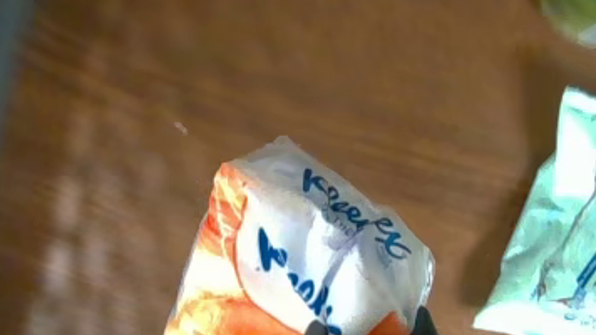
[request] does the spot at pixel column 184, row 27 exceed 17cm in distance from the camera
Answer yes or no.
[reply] Yes.
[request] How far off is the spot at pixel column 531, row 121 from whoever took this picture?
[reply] Approx. 26.9cm.
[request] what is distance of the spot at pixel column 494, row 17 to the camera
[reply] Approx. 27.1cm.
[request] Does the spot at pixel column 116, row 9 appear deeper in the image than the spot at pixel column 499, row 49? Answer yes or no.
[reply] Yes.
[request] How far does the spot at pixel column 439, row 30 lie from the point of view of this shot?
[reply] Approx. 27.7cm.
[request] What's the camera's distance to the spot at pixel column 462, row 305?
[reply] Approx. 27.8cm.
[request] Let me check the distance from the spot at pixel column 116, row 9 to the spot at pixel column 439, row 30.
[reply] Approx. 17.8cm.
